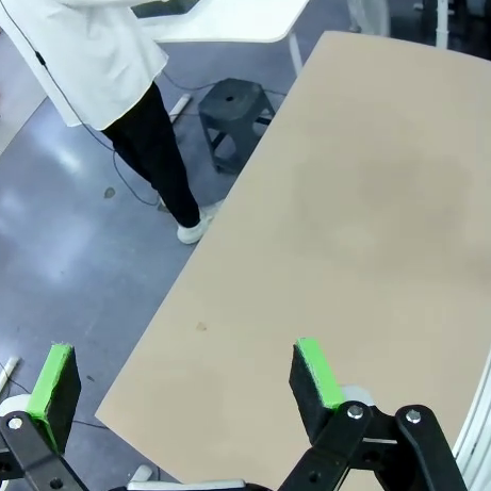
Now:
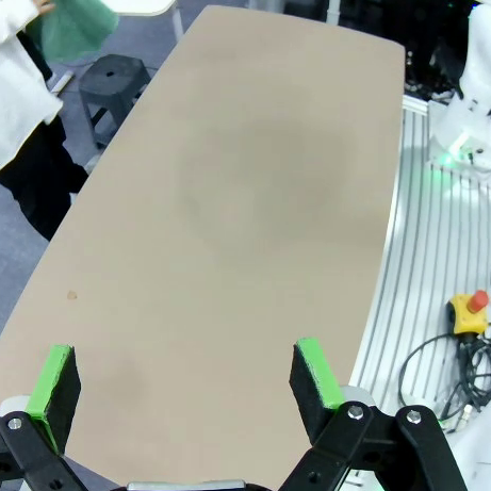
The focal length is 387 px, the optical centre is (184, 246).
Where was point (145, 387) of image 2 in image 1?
[268, 421]
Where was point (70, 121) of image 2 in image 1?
[189, 144]
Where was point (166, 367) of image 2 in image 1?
[291, 404]
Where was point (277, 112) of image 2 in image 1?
[404, 145]
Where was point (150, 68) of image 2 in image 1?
[269, 91]
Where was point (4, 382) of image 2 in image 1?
[126, 407]
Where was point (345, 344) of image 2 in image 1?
[464, 388]
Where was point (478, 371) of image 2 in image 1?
out of view
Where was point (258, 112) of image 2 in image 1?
[385, 145]
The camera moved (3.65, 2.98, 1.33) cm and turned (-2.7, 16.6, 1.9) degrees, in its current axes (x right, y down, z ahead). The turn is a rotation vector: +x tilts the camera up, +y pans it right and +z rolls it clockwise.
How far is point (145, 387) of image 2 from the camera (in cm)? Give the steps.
Same point in image 1: (268, 421)
Lens distortion: too large to triangulate
Depth by eye ~ 59.3 cm
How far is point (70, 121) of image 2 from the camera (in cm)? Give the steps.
Same point in image 1: (189, 144)
Lens distortion: too large to triangulate
Depth by eye ~ 213.4 cm
